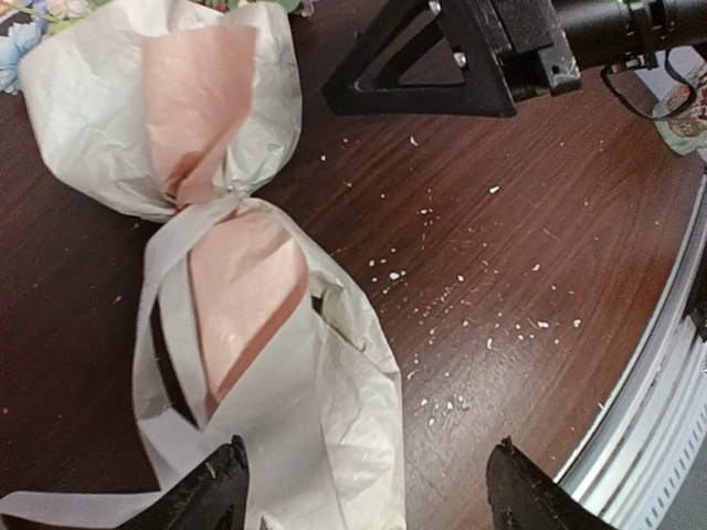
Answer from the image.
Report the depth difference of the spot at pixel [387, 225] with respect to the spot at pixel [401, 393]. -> by 3.3 cm
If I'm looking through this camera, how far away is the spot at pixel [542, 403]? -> Looks like 22.4 cm.
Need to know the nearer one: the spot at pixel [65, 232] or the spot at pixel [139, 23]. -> The spot at pixel [139, 23] is closer.
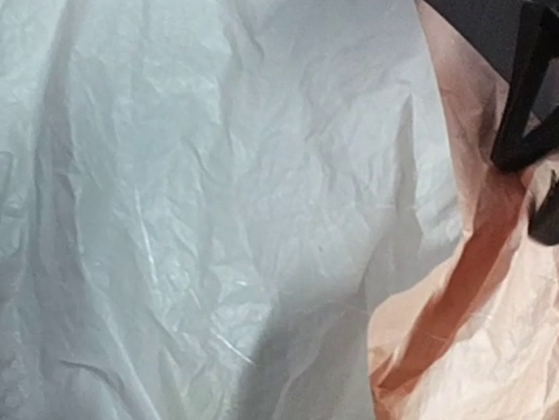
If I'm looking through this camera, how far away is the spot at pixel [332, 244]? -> Looks like 17.1 cm.
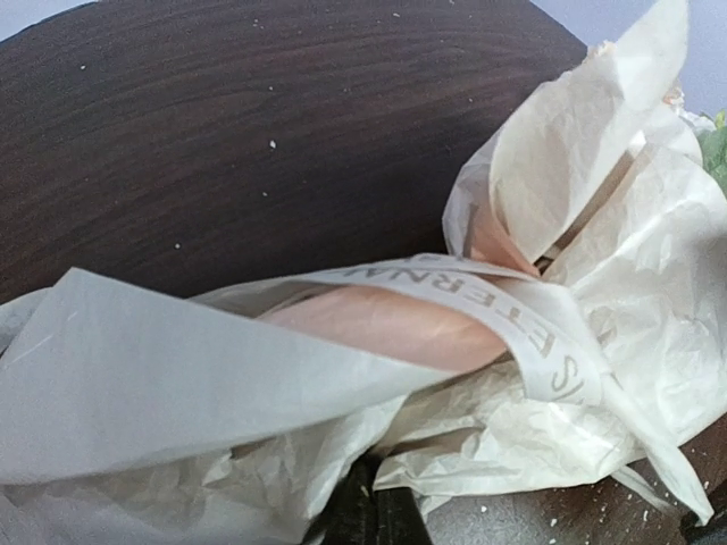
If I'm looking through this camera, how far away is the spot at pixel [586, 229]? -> Looks like 10.4 cm.
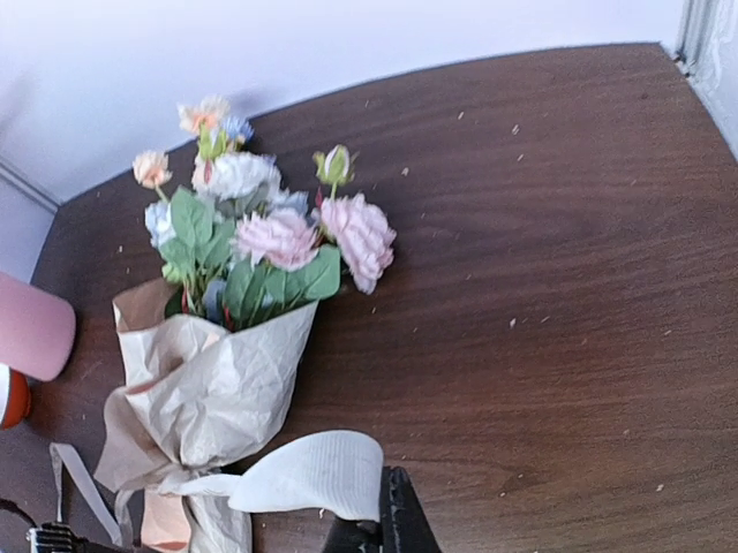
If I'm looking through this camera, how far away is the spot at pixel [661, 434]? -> Looks like 19.5 cm.
